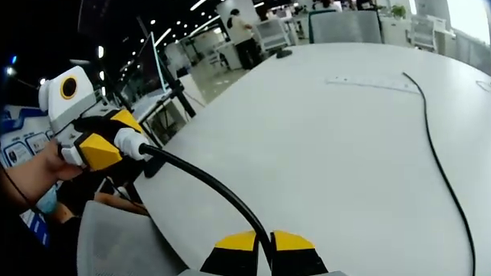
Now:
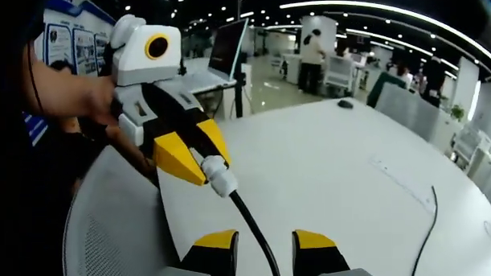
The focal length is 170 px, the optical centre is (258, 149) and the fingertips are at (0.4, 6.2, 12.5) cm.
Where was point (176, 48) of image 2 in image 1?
[83, 81]
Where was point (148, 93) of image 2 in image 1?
[77, 125]
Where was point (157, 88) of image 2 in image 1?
[84, 118]
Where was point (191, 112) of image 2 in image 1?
[108, 115]
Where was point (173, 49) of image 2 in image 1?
[81, 82]
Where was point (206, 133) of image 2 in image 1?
[118, 120]
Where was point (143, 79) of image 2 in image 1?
[71, 117]
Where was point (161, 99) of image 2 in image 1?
[86, 122]
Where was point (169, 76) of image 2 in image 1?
[90, 104]
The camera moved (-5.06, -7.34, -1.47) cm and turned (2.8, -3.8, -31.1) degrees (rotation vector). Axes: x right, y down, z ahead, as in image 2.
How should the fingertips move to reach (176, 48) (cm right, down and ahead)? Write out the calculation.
Match in image 1: (83, 81)
Lens distortion: too large to triangulate
Depth by eye: about 14.0 cm
Right of the camera: about -8.6 cm
Down from the camera: about -10.5 cm
Offset = (right, down, depth) - fingertips = (-8.6, -10.5, 14.0) - (0.4, 6.2, 12.5) = (-9.0, -16.7, 1.5) cm
Between the fingers? no
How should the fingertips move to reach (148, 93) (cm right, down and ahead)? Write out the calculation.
Match in image 1: (77, 125)
Lens distortion: too large to triangulate
Depth by eye: about 14.5 cm
Right of the camera: about -11.6 cm
Down from the camera: about -5.9 cm
Offset = (right, down, depth) - fingertips = (-11.6, -5.9, 14.5) - (0.4, 6.2, 12.5) = (-12.0, -12.1, 2.0) cm
Between the fingers? no
